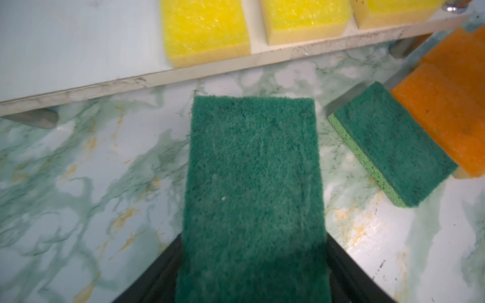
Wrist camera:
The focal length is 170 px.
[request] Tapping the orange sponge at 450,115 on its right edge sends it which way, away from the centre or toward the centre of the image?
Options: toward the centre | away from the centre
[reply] toward the centre
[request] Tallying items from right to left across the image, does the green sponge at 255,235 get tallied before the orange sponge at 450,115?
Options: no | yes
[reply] no
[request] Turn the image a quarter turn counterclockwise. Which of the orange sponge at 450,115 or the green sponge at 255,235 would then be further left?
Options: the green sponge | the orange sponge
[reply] the orange sponge
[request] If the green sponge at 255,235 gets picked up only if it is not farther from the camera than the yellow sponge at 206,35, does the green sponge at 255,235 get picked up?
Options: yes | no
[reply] yes
